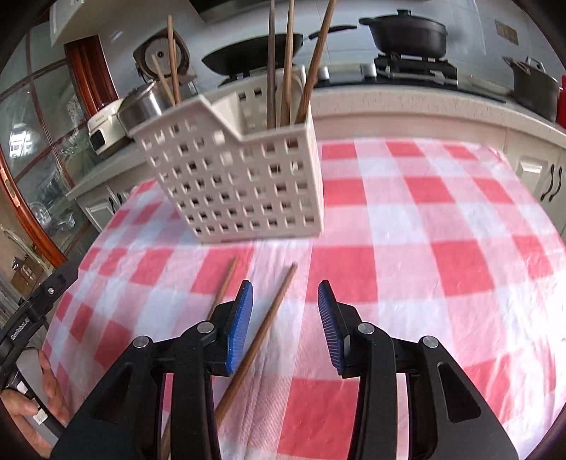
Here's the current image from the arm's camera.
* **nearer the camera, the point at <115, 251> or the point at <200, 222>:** point at <200, 222>
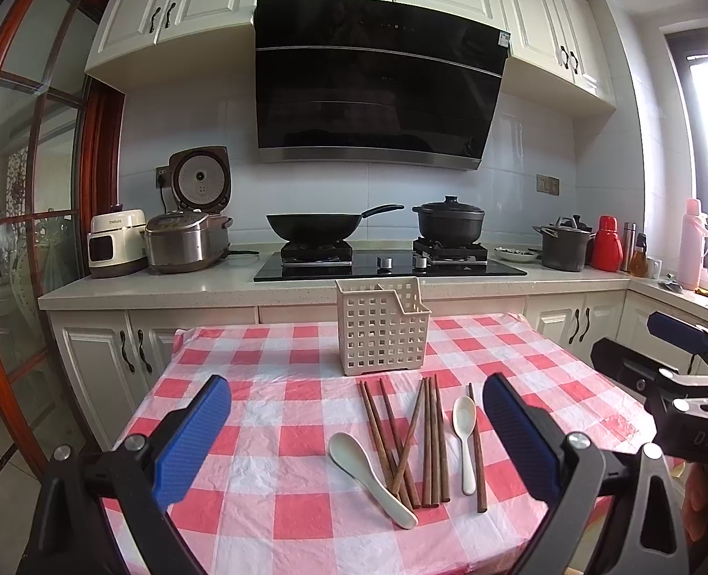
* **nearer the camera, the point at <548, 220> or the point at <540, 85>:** point at <540, 85>
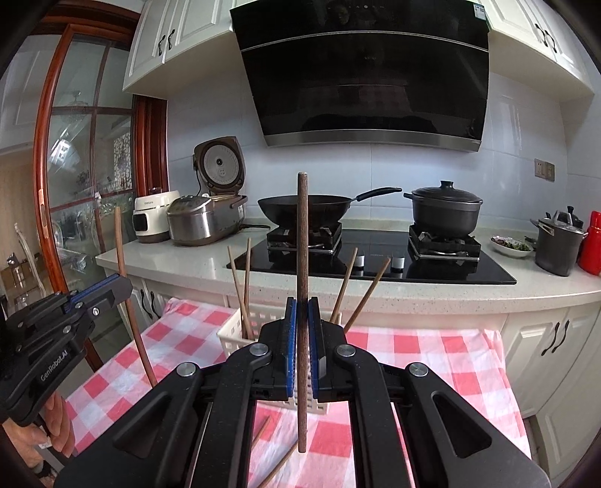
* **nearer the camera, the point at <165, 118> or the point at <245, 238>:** point at <245, 238>
